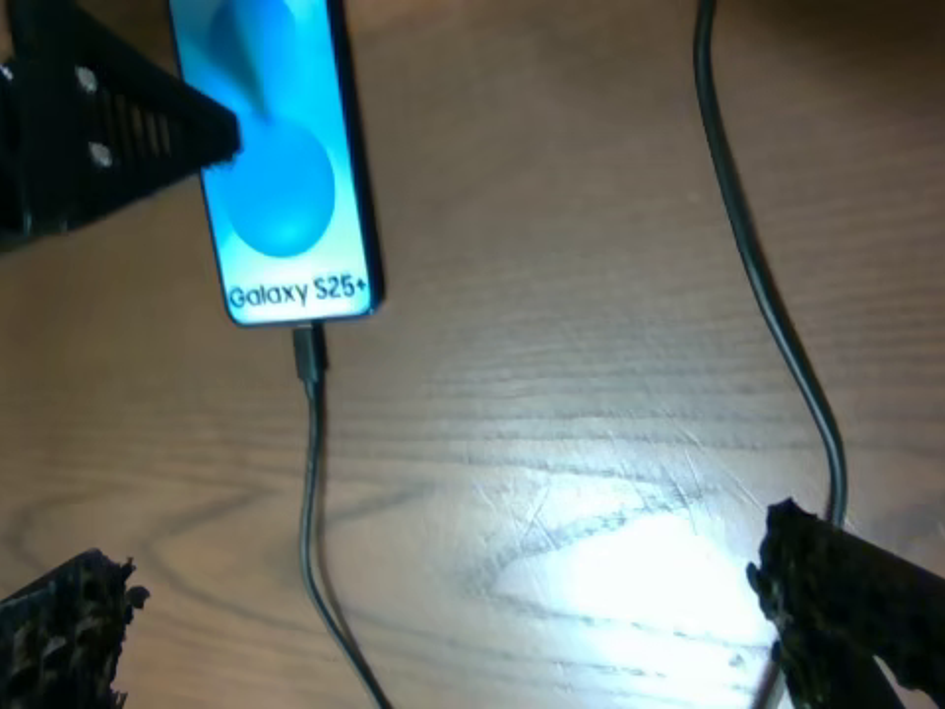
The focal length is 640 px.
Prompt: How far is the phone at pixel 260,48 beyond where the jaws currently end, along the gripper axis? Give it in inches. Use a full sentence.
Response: Along where the gripper points, the separation between its tips and the phone at pixel 260,48 is 7.8 inches.

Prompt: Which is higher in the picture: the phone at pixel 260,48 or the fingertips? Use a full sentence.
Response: The phone at pixel 260,48 is higher in the picture.

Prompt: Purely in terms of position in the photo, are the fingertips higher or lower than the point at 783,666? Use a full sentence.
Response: In the photo, the fingertips appear higher than the point at 783,666.

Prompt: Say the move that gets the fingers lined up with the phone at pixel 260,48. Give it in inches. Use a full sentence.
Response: Aiming the tool tip at the phone at pixel 260,48 without moving forward requires 2.4 inches left and 3.0 inches up.

